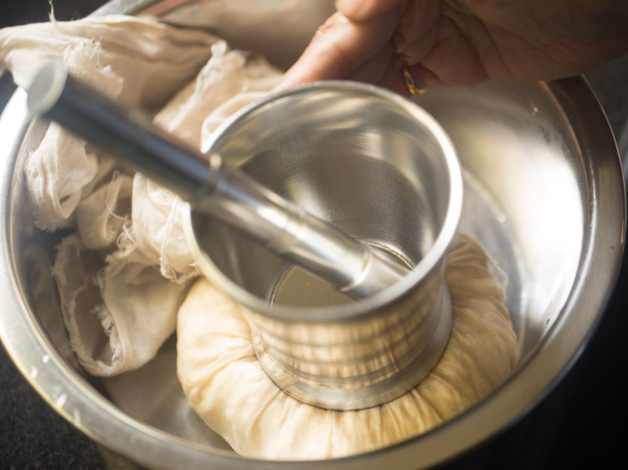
[request] Estimate how far from the lens the metal pestle is.
[reply] The camera is 313 mm from the metal pestle.
[request] What's the spatial distance between the metal pestle seen at column 212, row 184 and the container rim seen at column 384, row 293?
[reply] Best guess: 71 mm.
[request] Which one's further back, the container rim seen at column 384, row 293 or the surface at column 610, row 203?
[reply] The farther one is the surface at column 610, row 203.
[request] is the surface at column 362, row 222 nearer to camera compared to the surface at column 259, row 228
Return a boolean.
[reply] False
